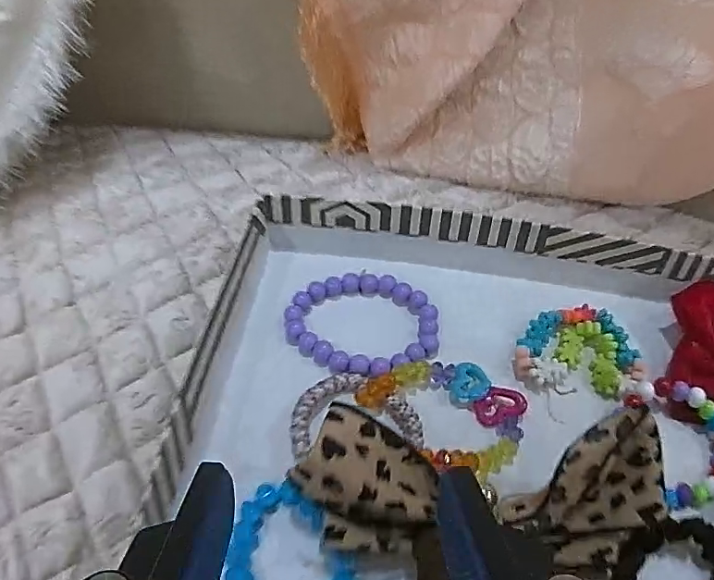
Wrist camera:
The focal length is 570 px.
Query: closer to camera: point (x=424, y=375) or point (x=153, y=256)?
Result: Point (x=424, y=375)
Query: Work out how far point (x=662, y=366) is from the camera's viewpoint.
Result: 261 mm
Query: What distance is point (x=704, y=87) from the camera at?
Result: 283 mm
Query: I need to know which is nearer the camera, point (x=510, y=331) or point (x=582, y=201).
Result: Point (x=510, y=331)
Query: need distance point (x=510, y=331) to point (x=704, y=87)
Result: 198 mm
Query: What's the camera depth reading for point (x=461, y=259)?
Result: 296 mm
